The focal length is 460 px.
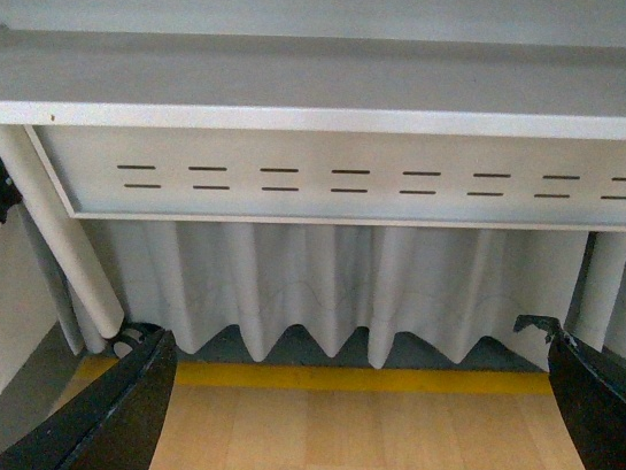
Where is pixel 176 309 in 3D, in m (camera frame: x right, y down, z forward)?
(-0.223, 0.122, 0.749)

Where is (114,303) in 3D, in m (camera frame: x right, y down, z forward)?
(-0.306, 0.106, 0.703)

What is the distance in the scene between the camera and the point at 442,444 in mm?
721

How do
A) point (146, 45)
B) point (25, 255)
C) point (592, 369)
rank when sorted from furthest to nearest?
point (25, 255), point (146, 45), point (592, 369)

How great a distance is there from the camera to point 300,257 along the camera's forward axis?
766 millimetres

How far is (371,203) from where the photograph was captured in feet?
1.95

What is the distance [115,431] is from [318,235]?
62.5 cm

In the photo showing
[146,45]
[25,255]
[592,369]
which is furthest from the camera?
[25,255]

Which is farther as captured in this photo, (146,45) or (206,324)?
(206,324)

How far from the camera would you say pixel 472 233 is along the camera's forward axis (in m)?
0.72

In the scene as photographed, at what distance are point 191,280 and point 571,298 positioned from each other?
61.5 cm

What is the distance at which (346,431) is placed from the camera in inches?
29.01

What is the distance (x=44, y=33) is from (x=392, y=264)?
1.815ft

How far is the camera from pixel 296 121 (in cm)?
38.2

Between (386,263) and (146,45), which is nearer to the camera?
(146,45)

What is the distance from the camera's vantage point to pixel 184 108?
0.37 m

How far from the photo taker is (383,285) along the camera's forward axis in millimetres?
723

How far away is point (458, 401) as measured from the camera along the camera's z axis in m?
0.79

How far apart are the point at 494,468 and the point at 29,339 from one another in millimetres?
727

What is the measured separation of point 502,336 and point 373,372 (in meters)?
0.24

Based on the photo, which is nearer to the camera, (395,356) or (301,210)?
(301,210)

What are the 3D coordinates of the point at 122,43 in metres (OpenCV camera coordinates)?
(-0.222, -0.224, 0.531)

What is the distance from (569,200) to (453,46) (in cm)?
24.5
